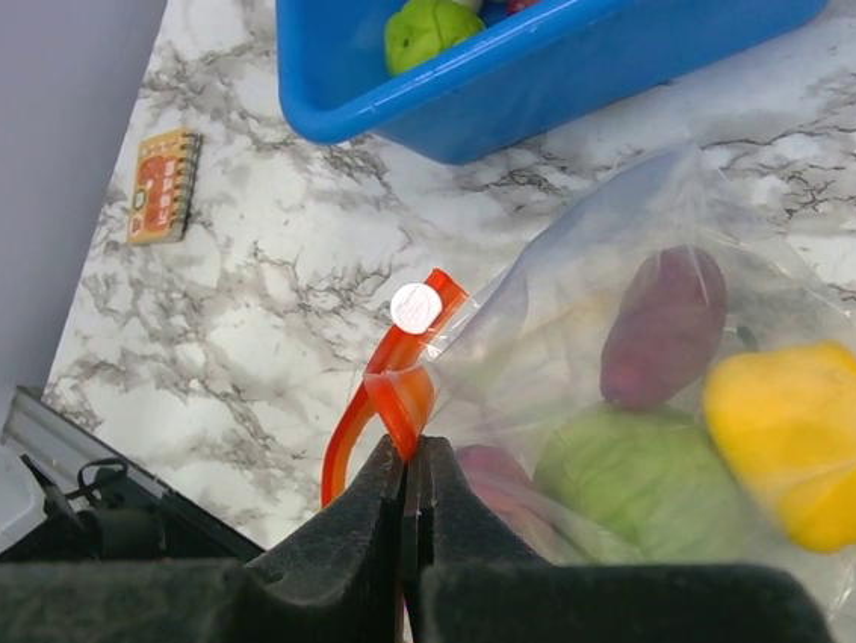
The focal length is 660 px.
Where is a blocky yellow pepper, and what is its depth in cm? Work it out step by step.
Position in the image: (790, 400)
Edges: (778, 350), (828, 552)
Apparent size = sqrt((828 - 778)^2 + (552 - 350)^2) = 208 px
Actual size: about 8.7 cm
Distance = focal length * actual size / apparent size = 660 * 8.7 / 208 = 27.6 cm
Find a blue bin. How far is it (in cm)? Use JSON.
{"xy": [575, 53], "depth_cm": 32.6}
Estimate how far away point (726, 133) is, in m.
0.36
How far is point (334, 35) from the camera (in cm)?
39.3
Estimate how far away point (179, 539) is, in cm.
53.0
